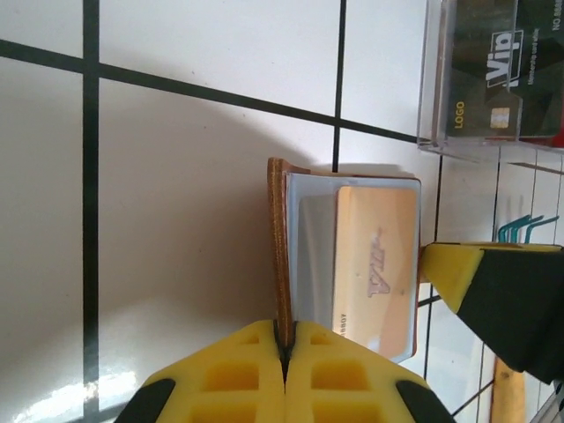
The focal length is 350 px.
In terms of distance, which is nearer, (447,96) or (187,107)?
(187,107)

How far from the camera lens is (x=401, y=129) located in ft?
0.620

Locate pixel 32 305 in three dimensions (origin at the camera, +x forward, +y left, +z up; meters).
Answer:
(0.089, 0.064, -0.024)

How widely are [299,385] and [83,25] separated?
10.2cm

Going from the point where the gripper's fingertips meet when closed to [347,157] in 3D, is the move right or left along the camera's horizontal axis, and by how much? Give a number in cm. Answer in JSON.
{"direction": "right", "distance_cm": 3.0}

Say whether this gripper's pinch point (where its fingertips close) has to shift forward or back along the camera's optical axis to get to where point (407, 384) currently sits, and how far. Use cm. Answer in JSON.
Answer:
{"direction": "back", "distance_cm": 3.2}

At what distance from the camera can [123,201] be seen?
102 mm

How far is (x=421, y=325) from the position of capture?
22.3 centimetres

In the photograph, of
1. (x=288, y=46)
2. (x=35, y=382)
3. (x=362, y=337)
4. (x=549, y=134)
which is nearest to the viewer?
(x=35, y=382)

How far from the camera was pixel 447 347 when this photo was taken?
24.9cm

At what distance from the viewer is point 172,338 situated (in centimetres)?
11.5

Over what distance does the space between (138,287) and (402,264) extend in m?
0.125

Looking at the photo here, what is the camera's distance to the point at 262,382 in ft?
0.206

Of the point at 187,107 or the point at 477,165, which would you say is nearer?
the point at 187,107

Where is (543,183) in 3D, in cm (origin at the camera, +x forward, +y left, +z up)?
(36.9, -28.1, 3.2)

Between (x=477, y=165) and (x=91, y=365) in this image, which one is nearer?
(x=91, y=365)

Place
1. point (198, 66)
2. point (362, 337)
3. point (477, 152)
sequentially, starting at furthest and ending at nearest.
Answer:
point (477, 152) → point (362, 337) → point (198, 66)

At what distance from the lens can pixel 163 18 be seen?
0.104 m

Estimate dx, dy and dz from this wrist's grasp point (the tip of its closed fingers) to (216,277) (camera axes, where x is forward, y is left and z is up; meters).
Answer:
(0.030, 0.024, 0.012)

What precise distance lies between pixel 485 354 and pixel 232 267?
279 mm

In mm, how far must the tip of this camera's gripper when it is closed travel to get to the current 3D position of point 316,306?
50

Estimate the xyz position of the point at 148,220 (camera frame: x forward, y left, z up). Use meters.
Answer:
(0.107, 0.040, -0.002)

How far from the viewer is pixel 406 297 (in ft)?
0.589

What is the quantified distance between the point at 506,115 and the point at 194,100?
17.2 cm

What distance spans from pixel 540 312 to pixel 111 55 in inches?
7.64

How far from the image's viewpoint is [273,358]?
0.234 feet

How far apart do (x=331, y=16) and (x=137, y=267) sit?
12.8 centimetres
